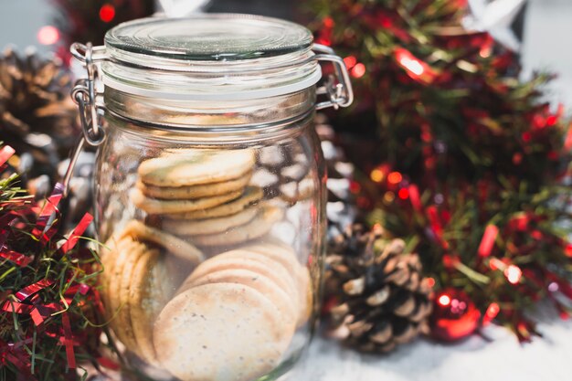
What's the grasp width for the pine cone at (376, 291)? 6.6 centimeters
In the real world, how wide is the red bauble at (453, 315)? 2.7 centimeters
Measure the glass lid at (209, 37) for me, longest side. 9.8 centimeters
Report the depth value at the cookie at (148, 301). 45.1 centimeters
